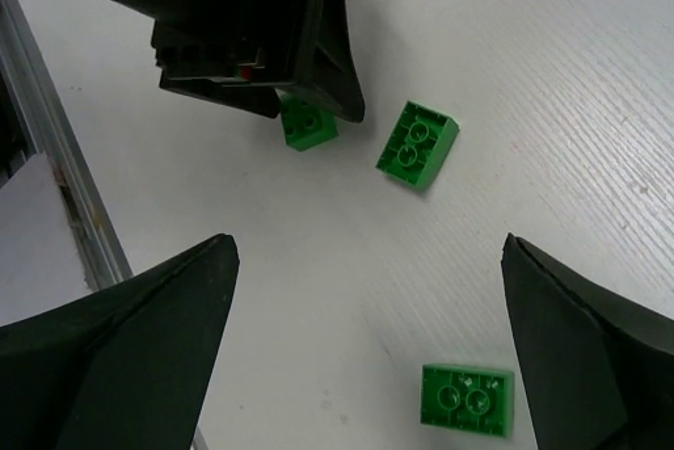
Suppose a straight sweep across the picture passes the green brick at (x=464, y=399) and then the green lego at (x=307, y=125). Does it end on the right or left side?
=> left
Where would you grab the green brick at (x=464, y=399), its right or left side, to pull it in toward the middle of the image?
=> left
